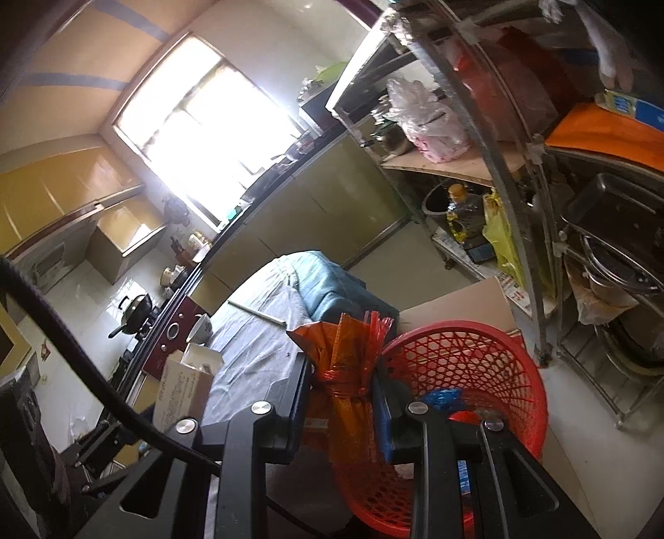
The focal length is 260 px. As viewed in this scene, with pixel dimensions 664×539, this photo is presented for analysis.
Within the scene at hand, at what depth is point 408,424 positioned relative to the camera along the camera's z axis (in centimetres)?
7.6

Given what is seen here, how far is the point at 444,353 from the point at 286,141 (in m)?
2.09

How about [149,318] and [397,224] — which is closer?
[149,318]

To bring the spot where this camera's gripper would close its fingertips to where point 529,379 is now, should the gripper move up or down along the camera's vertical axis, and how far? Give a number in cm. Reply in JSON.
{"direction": "down", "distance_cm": 4.2}

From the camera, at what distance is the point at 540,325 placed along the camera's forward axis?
46.8cm

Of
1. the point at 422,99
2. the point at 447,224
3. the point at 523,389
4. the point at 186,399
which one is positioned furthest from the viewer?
the point at 447,224

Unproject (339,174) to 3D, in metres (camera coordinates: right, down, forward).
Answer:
(0.021, -0.703, 1.413)

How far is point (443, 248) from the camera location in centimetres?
94.5

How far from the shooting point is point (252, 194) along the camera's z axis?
1.54m

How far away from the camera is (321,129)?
1391mm

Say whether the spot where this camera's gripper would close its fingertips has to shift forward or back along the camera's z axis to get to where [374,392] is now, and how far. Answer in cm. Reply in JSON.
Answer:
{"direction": "back", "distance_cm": 3.3}

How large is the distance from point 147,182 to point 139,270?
32.06 inches

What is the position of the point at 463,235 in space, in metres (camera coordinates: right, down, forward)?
(0.384, -0.171, 0.690)

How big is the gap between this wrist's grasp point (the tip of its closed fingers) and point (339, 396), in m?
0.03

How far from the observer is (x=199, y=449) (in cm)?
6.2

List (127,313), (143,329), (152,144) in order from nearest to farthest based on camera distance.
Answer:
(143,329) → (127,313) → (152,144)

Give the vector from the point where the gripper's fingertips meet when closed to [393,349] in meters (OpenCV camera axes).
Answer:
(0.072, 0.037, 0.186)

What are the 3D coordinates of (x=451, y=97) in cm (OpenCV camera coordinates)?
(15.5, -26.2, 24.1)

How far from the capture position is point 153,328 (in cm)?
100.1

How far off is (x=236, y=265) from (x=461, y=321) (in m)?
1.60

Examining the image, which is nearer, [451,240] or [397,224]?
[451,240]

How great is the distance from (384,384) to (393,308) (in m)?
0.46

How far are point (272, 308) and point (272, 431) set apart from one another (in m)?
0.47

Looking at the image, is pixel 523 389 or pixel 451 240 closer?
pixel 523 389

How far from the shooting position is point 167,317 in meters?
1.09

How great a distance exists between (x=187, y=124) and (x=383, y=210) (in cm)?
182.0

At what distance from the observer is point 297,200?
1467 millimetres
